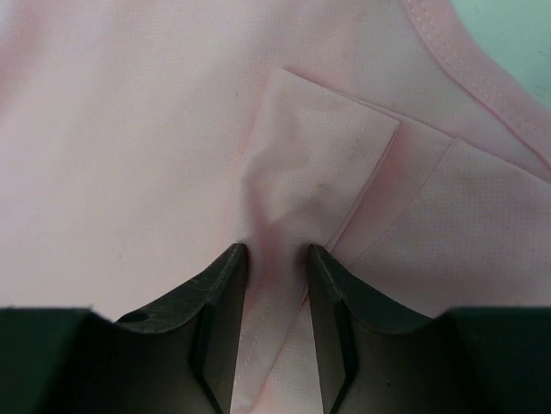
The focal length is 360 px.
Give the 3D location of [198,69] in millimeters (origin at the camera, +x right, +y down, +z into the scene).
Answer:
(-34, -61, 157)

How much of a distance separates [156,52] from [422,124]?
12.0cm

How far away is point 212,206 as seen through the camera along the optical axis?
0.165 metres

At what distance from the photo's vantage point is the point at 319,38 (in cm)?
14.1

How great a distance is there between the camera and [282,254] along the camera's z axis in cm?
15.5

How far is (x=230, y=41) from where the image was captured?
0.151 meters

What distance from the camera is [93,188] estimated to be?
179 millimetres

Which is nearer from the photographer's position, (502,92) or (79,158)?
(502,92)

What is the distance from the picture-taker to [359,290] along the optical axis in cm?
9.2

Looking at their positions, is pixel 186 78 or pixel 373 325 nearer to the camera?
pixel 373 325

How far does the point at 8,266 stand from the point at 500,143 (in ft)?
0.825

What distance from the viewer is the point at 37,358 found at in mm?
31

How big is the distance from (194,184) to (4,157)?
11.5cm

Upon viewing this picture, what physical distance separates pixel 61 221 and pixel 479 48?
8.15 inches

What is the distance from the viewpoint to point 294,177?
149 mm

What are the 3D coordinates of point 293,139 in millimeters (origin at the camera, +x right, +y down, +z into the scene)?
(7, -28, 147)

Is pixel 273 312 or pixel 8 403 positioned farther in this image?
pixel 273 312
